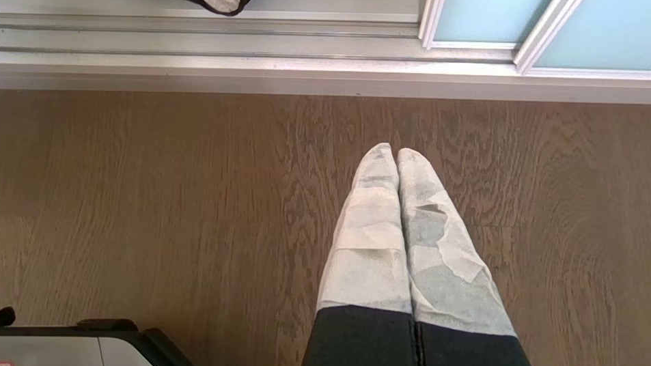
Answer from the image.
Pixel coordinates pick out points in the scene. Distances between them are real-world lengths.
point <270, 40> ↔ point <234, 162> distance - 21.4 cm
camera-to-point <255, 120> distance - 78.4 cm
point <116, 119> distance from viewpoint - 79.6 cm
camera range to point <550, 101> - 76.2 cm
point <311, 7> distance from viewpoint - 74.6 cm
